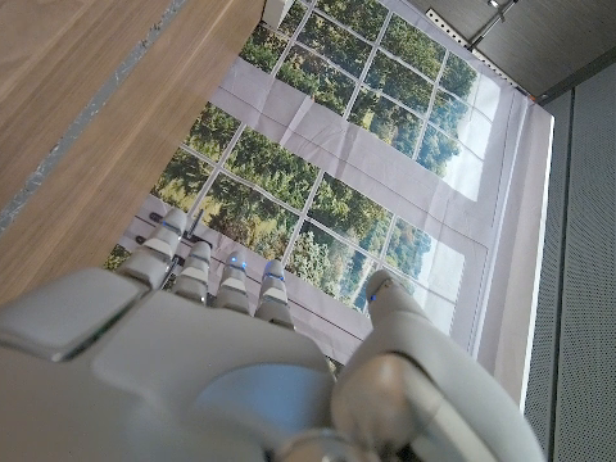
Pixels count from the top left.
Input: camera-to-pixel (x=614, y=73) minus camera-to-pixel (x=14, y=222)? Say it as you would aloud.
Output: one hundred forty-nine centimetres
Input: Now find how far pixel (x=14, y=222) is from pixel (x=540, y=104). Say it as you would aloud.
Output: two hundred sixty-one centimetres
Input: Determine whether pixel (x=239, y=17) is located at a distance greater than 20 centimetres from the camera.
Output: yes
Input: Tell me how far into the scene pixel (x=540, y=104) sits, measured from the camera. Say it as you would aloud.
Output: two hundred three centimetres
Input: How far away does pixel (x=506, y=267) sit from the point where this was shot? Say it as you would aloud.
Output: seventy-six centimetres
